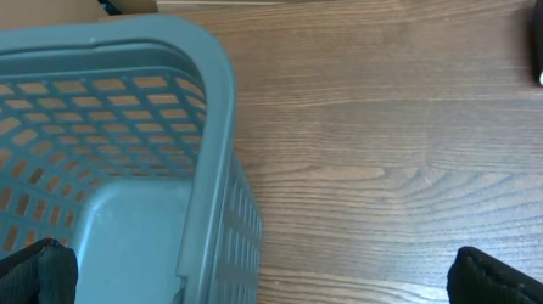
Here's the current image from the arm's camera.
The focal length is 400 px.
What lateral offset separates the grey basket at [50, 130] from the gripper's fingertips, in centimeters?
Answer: 20 to the left
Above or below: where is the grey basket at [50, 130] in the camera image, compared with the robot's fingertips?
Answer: above
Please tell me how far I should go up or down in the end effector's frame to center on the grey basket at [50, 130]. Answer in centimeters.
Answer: 10 down
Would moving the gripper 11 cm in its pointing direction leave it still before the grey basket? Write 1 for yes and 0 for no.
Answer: 1
